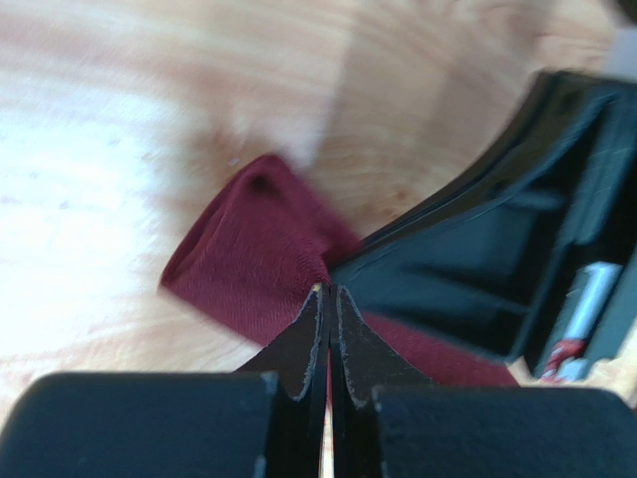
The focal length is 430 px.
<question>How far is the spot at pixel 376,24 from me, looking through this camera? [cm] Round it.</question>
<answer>approx. 19 centimetres</answer>
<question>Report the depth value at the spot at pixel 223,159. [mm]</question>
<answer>approx. 191 millimetres</answer>
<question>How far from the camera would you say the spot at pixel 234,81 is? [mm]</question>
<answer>approx. 183 millimetres</answer>
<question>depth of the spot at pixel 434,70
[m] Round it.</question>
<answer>approx. 0.21 metres</answer>
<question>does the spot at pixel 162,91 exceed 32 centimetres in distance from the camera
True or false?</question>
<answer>false</answer>
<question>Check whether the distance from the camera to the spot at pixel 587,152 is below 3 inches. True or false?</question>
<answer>false</answer>
